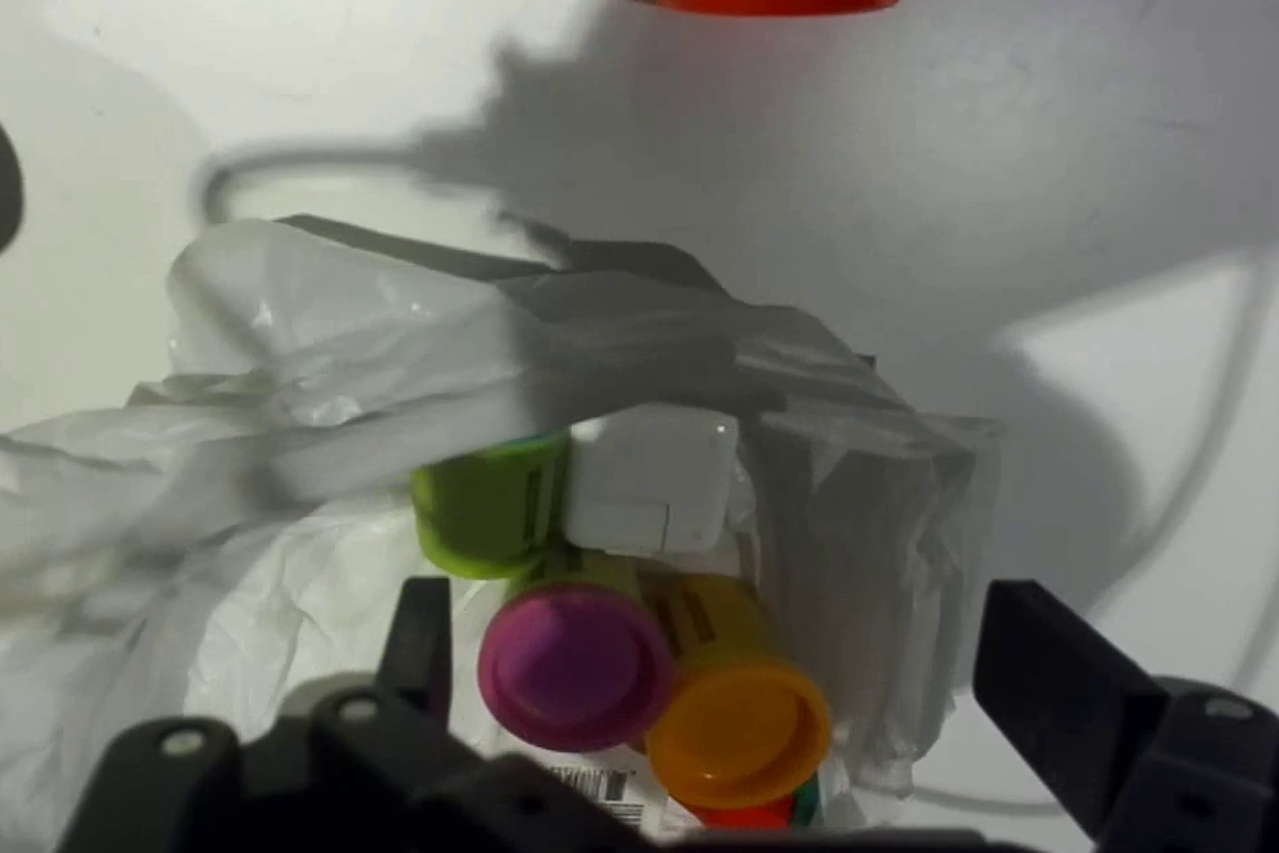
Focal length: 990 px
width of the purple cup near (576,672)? 5.0 cm
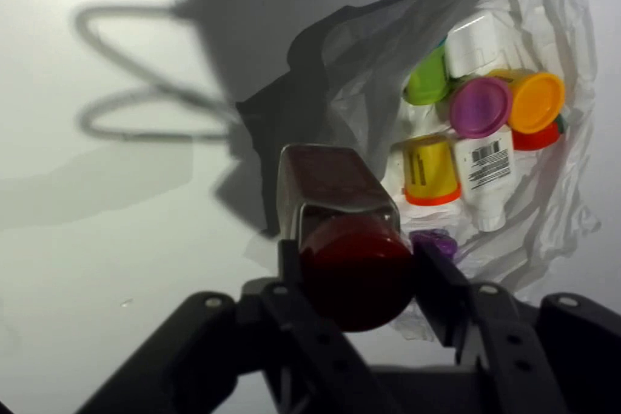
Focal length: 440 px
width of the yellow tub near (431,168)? 4.6 cm
